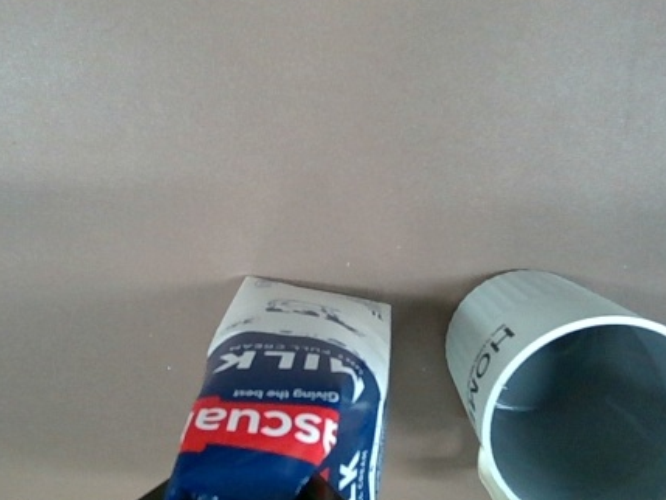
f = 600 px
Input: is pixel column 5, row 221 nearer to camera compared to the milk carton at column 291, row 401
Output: no
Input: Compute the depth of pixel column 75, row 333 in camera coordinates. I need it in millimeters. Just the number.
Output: 310
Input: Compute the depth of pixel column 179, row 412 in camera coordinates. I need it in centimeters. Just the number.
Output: 31.6
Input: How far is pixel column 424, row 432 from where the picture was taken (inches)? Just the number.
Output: 12.5
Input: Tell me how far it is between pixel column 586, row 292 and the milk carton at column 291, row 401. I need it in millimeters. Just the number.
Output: 158
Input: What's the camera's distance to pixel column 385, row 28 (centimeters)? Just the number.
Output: 28.5
